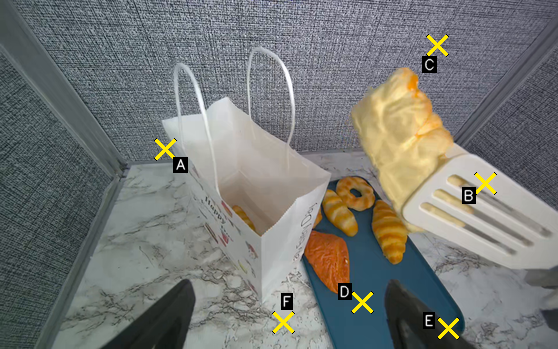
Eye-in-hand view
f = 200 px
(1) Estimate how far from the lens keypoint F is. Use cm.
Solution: 36.2
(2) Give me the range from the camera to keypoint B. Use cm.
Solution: 11.7
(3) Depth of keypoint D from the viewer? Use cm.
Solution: 38.8
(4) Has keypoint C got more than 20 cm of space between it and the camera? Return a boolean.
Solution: true
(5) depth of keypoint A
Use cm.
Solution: 58.5
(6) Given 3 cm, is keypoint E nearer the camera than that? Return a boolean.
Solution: false
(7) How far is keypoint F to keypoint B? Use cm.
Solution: 37.1
